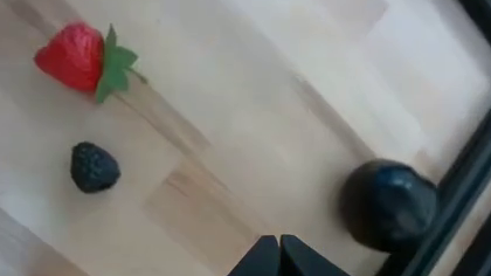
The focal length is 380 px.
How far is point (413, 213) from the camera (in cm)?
22.1
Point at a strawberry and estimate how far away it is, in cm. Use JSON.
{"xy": [82, 59], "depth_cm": 17.9}
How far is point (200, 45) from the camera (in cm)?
22.6
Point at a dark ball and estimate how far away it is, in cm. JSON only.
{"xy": [388, 197], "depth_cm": 22.4}
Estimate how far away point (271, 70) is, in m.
0.240
